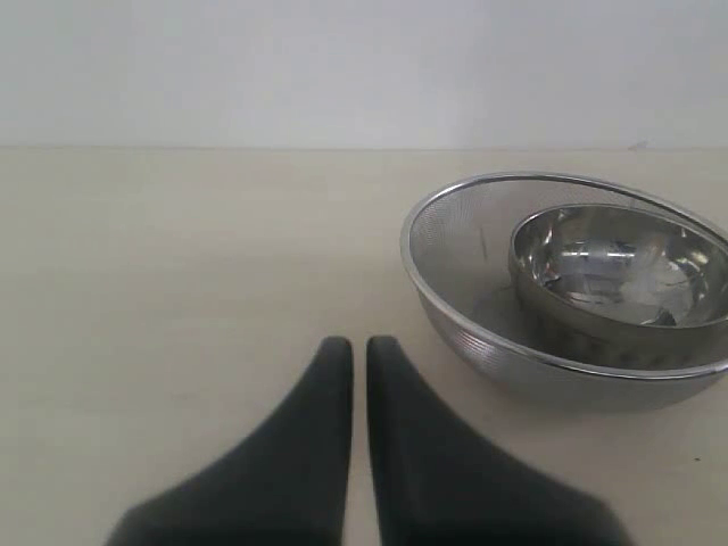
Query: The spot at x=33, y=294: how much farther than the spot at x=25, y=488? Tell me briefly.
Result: 12.4 cm, approximately.
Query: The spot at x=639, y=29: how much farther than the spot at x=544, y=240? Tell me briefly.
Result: 21.0 cm, approximately.
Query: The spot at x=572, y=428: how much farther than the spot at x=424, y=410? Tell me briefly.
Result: 20.7 cm, approximately.
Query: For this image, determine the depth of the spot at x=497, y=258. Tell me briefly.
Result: Around 39.3 cm.
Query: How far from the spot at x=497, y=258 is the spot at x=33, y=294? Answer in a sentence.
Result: I get 31.7 cm.
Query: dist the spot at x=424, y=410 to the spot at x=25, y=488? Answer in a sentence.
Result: It's about 25.3 cm.
